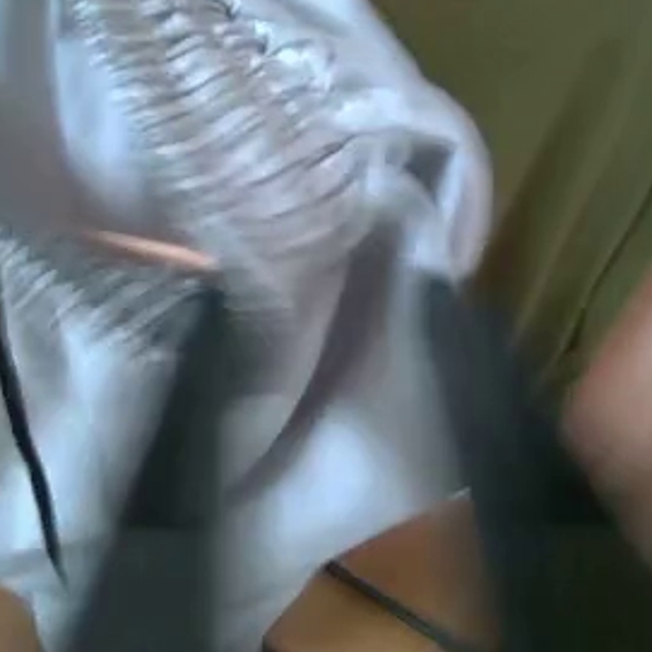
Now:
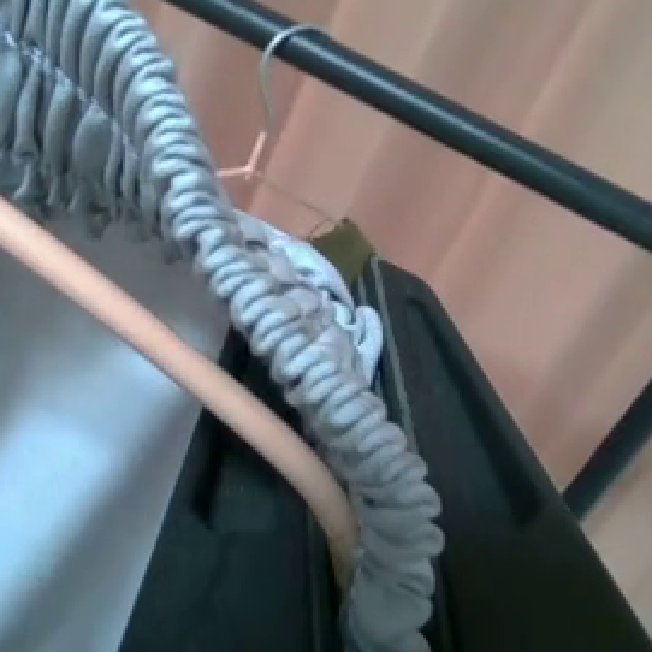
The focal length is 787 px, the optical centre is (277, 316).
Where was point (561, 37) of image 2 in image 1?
out of view
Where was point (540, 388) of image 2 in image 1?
out of view
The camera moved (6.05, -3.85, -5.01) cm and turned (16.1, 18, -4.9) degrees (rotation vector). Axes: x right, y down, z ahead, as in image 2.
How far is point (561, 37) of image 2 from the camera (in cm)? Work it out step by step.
Match in image 1: out of view, so can't triangulate
Depth ≈ 55.5 cm
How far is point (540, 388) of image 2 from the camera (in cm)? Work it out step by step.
Match in image 1: out of view, so can't triangulate
Depth ≈ 70.5 cm
